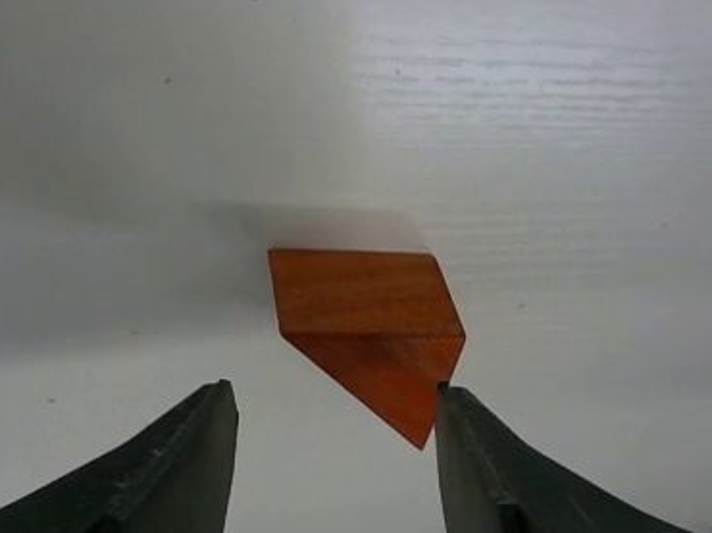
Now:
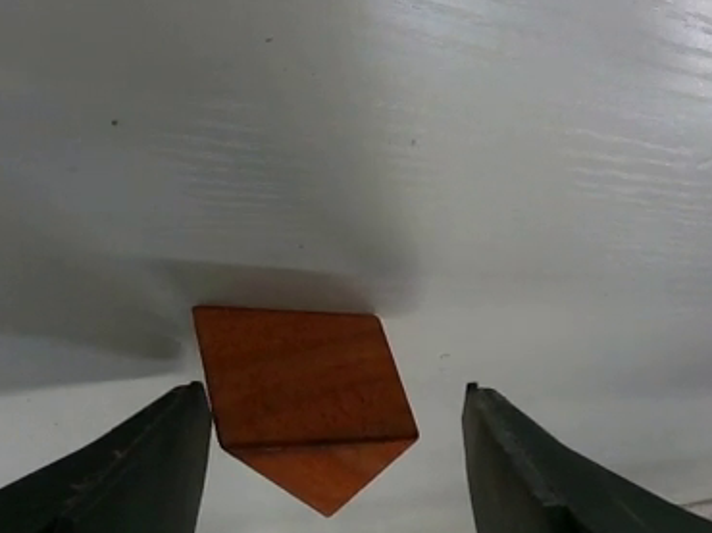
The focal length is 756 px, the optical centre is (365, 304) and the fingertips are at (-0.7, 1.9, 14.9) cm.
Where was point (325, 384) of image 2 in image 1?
[379, 298]
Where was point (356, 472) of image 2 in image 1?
[421, 380]
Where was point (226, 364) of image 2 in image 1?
[291, 283]
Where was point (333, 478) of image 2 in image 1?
[402, 389]
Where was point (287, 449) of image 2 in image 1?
[341, 342]
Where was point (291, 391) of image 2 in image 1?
[347, 301]
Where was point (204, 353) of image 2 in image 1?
[275, 279]
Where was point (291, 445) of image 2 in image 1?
[343, 338]
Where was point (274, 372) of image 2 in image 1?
[333, 289]
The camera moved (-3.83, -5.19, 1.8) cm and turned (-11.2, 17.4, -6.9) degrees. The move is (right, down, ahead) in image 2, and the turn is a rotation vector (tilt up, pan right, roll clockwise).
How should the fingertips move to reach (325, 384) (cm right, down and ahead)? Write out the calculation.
In image 1: (379, 298)
Lens distortion: small
Corrected for the turn = (379, 298) rotated by (11.2, -17.4, 6.9) degrees = (151, 131)
Parallax in y = 131 - 384 = -253 px
Pixels from centre = 131 - 304 = -173 px
Depth = (focal length * move down - pixels from centre * move ahead) / parallax = (756 * (-5.19) - (-173) * 1.8) / (-253) = (-3923.64 - (-311.4)) / (-253) = -3612.24 / (-253) = 14.3 cm
Right of the camera = (x - centre x) * depth / focal length = (325 - 365) * 14.3 / 756 = -0.8 cm
Down from the camera = (y - centre y) * depth / focal length = (384 - 304) * 14.3 / 756 = 1.5 cm
Offset = (right, down, depth) - fingertips = (-0.8, 1.5, 14.3) - (-0.7, 1.9, 14.9) = (-0.1, -0.4, -0.6) cm
Is that point where the fingertips would close? yes
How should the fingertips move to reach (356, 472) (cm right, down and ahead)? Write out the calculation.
In image 1: (421, 380)
Lens distortion: small
Corrected for the turn = (421, 380) rotated by (11.2, -17.4, 6.9) degrees = (187, 223)
Parallax in y = 223 - 472 = -249 px
Pixels from centre = 223 - 304 = -81 px
Depth = (focal length * move down - pixels from centre * move ahead) / parallax = (756 * (-5.19) - (-81) * 1.8) / (-249) = (-3923.64 - (-145.8)) / (-249) = -3777.84 / (-249) = 15.2 cm
Right of the camera = (x - centre x) * depth / focal length = (356 - 365) * 15.2 / 756 = -0.2 cm
Down from the camera = (y - centre y) * depth / focal length = (472 - 304) * 15.2 / 756 = 3.4 cm
Offset = (right, down, depth) - fingertips = (-0.2, 3.4, 15.2) - (-0.7, 1.9, 14.9) = (0.5, 1.5, 0.3) cm
Is that point where the fingertips would close? maybe
